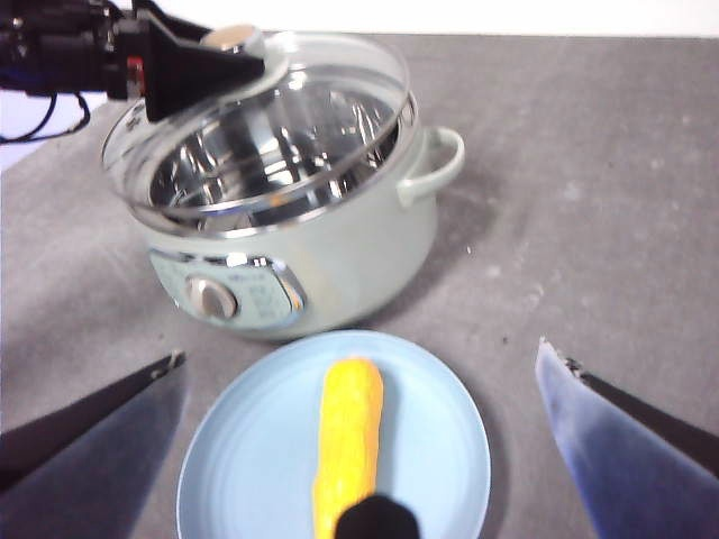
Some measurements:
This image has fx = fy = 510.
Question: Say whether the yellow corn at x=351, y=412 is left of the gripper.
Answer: Yes.

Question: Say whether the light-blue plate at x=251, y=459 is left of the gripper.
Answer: Yes.

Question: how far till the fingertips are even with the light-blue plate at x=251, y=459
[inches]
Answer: 6.6 in.

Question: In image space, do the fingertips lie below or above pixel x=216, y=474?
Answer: Above.

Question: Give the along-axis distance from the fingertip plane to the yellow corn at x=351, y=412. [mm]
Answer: 164 mm.

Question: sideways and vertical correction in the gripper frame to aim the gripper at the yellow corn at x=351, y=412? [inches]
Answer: Left by 0.4 in, then down by 5.5 in.

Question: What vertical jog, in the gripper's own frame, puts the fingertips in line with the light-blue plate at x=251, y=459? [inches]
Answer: Down by 7.2 in.

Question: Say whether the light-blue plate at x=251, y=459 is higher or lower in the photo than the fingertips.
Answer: Lower.

